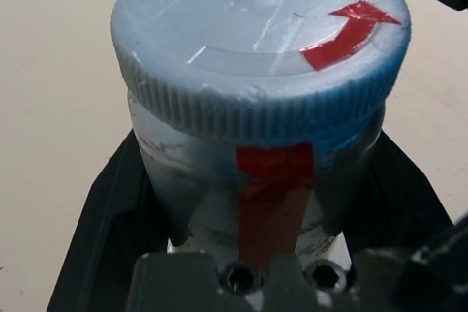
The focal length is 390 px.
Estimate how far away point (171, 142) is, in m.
0.073
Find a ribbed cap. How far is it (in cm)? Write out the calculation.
Position in the image: (252, 42)
Edges: (112, 28), (403, 55)
Size in the image = √((403 − 112)² + (55 − 28)²) = 292 px
Real size ≈ 5.2 cm
Distance from the camera = focal length × real size ÷ size in the image = 390 × 5.2 ÷ 292 = 6.9 cm
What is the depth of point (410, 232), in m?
0.080
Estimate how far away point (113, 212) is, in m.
0.081
